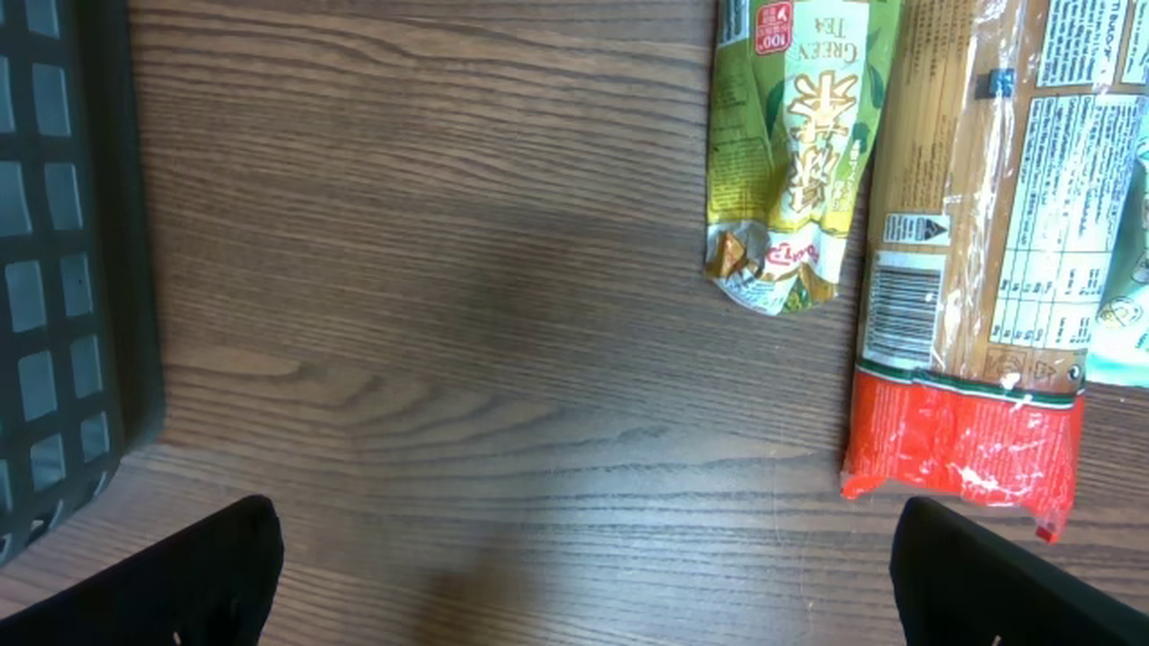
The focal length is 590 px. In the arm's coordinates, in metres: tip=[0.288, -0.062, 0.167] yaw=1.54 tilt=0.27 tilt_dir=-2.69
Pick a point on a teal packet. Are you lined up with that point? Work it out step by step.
Teal packet: at (1119, 349)
Going straight down, the gripper lands at: (624, 316)
Gap right in the image ≈ 0.184 m
Gap up in the image ≈ 0.001 m
Image right, in the arm's axes = (cos(yaw), sin(yaw)) = (cos(1.54), sin(1.54)) = (0.031, 1.000)
Image up, in the arm's axes = (-sin(yaw), cos(yaw)) = (-1.000, 0.031)
Move = gap right × image right + gap up × image up = 0.184 × (0.031, 1.000) + 0.001 × (-1.000, 0.031) = (0.005, 0.184) m
Target = tip + move = (0.288, -0.062) + (0.005, 0.184) = (0.293, 0.122) m
Length of the move = √(0.005² + 0.184²) = 0.184 m
Lined up (within 0.02 m)? 0.184 ≥ 0.02, so no
